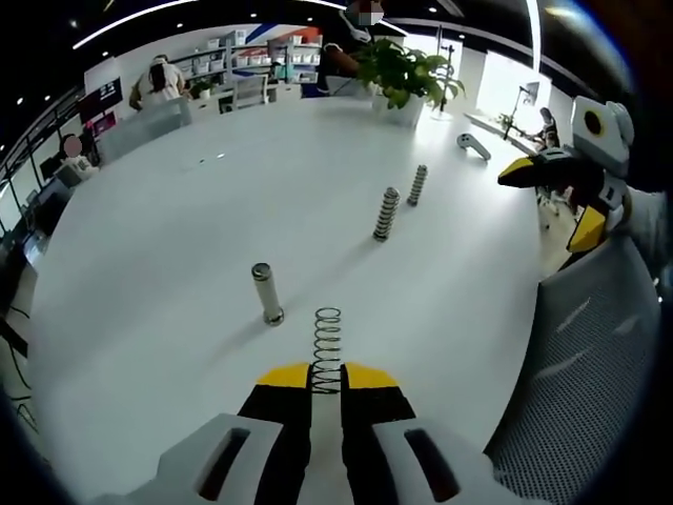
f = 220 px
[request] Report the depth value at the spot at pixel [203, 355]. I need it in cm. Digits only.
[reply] 13.9
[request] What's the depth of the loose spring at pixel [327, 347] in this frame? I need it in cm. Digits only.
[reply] 15.4
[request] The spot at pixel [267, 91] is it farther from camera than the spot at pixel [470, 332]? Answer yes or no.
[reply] yes
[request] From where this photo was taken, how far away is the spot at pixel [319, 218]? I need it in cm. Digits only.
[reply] 25.3
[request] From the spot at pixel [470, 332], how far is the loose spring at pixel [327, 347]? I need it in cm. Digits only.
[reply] 12.7
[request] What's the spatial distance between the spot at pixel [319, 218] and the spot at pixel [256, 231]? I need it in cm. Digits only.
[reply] 7.4
